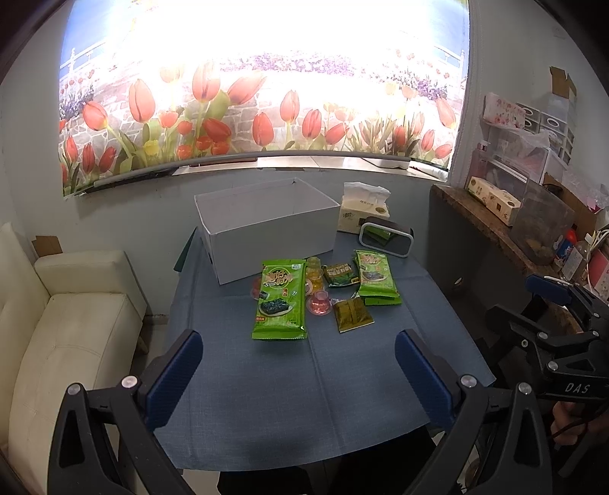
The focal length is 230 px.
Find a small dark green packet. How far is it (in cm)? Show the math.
Pixel: (340, 273)
Endpoints: (324, 278), (356, 273)
Size in the image = sqrt((356 - 324)^2 + (278 - 273)^2) = 32 px
Actual size: about 6.5 cm
Distance from the camera = focal length * actual size / size in the image = 230 * 6.5 / 32 = 46.7 cm
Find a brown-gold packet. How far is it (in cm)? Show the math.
Pixel: (351, 313)
Endpoints: (348, 299), (356, 328)
Size in the image = sqrt((356 - 348)^2 + (328 - 299)^2) = 30 px
Actual size: about 5.5 cm
Distance from the camera = focal length * actual size / size in the image = 230 * 5.5 / 30 = 42.2 cm
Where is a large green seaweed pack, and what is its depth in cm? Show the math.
Pixel: (281, 298)
Endpoints: (257, 300), (304, 299)
Size in the image = sqrt((304 - 257)^2 + (300 - 299)^2) = 47 px
Actual size: about 7.8 cm
Distance from the camera = focal length * actual size / size in the image = 230 * 7.8 / 47 = 38.2 cm
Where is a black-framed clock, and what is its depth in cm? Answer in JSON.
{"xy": [386, 238], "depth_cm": 55.7}
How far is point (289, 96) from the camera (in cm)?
53.4
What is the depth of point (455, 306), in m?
1.25
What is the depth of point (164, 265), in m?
0.82
